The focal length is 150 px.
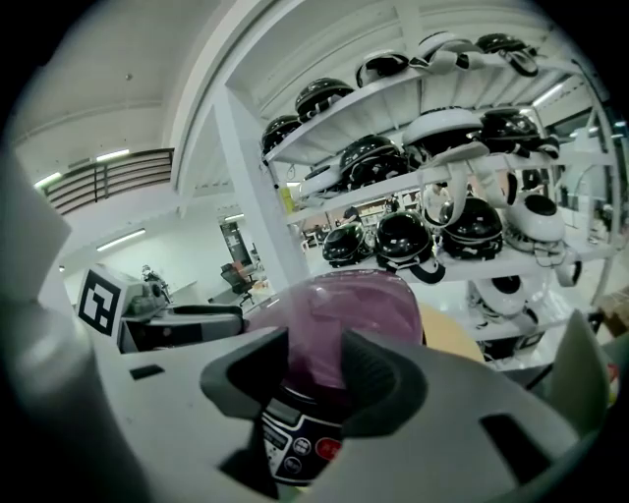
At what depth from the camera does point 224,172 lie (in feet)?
7.911

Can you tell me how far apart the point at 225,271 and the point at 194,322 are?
3.869 m

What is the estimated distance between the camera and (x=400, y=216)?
72.9 cm

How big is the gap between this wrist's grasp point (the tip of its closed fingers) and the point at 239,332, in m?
0.093

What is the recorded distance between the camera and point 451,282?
0.479 meters

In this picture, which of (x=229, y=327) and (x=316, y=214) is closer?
(x=229, y=327)

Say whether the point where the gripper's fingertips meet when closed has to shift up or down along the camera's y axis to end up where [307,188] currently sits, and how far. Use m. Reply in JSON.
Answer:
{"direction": "up", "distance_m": 0.409}

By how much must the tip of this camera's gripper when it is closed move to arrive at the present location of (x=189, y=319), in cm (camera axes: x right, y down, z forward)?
(-12.0, 1.4, 0.9)

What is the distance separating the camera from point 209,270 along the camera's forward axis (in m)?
3.519

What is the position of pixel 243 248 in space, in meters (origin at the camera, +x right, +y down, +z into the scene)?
(-2.940, -0.227, 5.707)

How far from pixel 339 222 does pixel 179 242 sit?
162.50 inches

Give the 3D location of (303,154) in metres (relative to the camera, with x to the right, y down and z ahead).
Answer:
(-0.085, -0.693, 0.925)

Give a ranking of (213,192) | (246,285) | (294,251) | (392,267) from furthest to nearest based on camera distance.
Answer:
1. (246,285)
2. (213,192)
3. (294,251)
4. (392,267)

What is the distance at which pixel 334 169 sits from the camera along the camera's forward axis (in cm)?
74.4

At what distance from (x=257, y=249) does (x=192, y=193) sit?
239.0 centimetres

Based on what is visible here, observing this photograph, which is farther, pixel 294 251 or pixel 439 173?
pixel 294 251

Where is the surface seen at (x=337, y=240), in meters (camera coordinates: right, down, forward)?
(0.147, -0.089, 0.971)

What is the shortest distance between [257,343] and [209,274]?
14.674ft

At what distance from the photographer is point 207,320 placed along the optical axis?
0.123 metres

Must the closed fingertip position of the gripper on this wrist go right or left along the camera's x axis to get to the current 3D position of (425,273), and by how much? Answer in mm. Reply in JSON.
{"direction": "right", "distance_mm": 440}

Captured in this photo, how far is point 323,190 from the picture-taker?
0.728 metres

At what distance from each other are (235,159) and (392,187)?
0.959 meters

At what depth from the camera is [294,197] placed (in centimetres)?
91.1

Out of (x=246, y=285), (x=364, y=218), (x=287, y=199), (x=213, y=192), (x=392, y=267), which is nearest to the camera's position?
(x=392, y=267)

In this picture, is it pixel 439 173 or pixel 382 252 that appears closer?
pixel 439 173

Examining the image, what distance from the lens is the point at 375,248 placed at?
808 mm

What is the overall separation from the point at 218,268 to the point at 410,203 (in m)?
6.090
